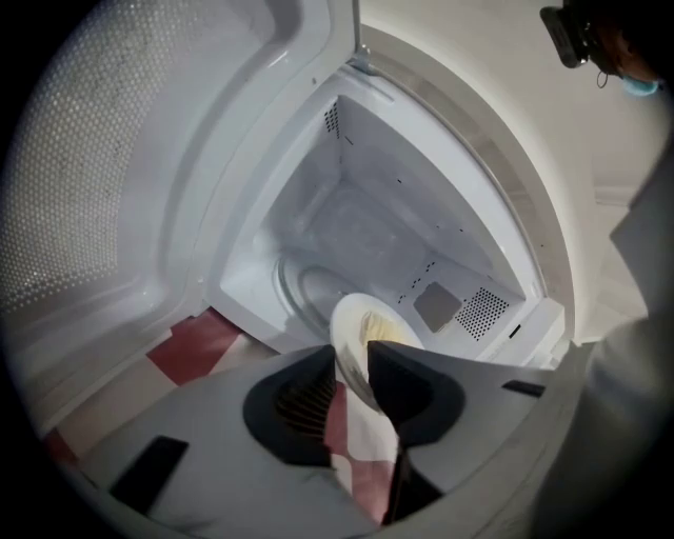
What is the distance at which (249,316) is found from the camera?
4.80 inches

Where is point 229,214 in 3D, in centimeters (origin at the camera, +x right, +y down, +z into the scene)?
(-7.4, -3.2, 8.5)

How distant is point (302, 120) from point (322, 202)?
0.795 ft

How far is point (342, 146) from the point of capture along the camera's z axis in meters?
0.161

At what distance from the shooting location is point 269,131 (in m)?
0.067

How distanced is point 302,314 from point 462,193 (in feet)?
0.582

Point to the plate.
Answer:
(347, 324)

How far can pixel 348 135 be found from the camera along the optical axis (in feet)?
0.422

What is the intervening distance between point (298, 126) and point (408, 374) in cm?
15.4

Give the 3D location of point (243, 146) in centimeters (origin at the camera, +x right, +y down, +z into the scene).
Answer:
(-5.3, -6.1, 6.3)

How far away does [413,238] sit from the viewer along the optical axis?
0.351 meters

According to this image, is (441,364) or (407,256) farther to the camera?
(407,256)

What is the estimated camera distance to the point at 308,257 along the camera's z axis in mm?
293

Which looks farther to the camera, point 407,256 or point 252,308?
point 407,256

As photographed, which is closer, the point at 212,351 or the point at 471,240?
the point at 212,351

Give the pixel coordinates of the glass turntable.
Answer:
(305, 290)

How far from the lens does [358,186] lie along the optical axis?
0.307 meters

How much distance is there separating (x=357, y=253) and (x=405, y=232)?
4.81 inches

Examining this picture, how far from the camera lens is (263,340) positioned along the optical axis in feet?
0.425
